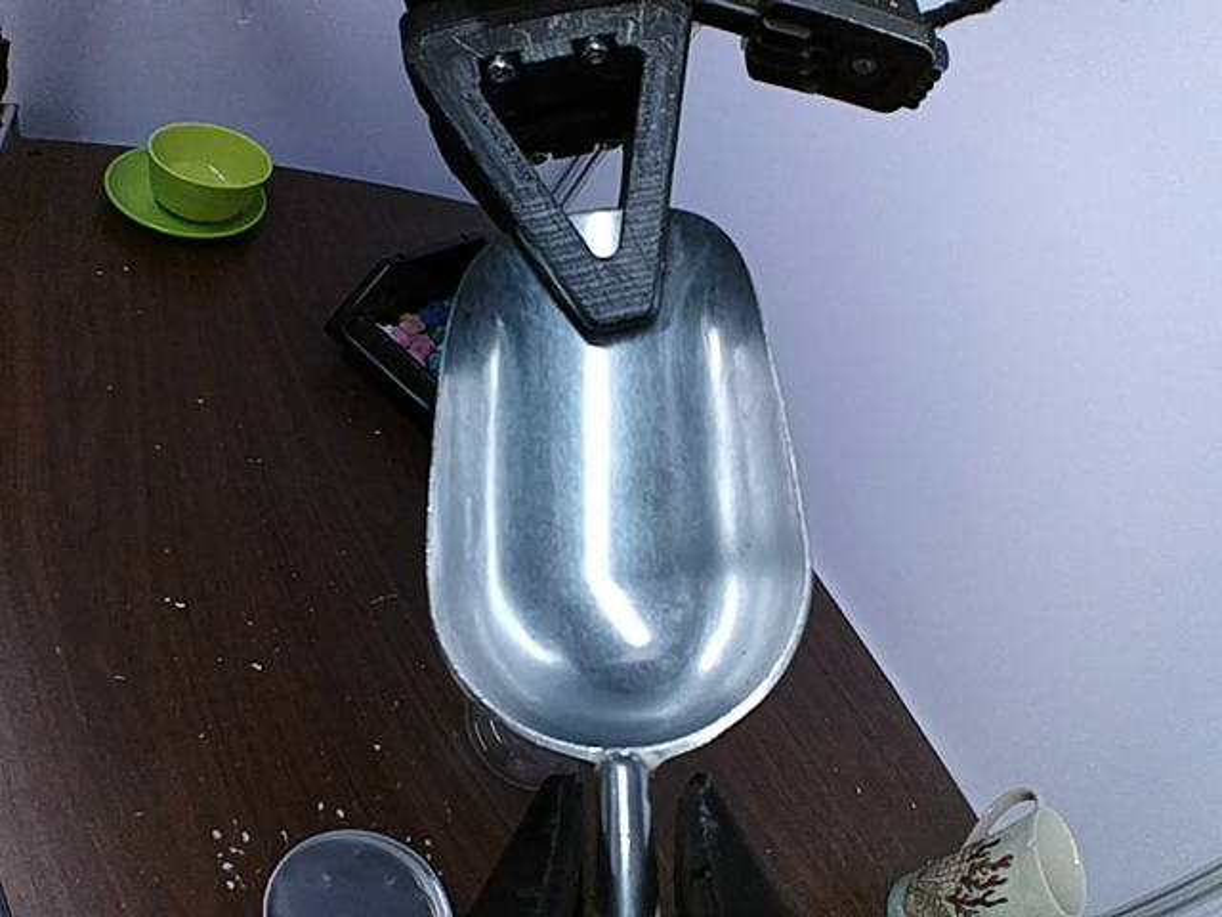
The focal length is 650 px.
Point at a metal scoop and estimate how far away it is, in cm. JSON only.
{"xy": [621, 564], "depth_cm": 13.0}
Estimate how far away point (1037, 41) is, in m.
0.481
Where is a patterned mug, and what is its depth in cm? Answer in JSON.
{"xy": [1016, 870], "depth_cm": 32.0}
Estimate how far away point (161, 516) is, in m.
0.287
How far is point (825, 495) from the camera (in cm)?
68.1
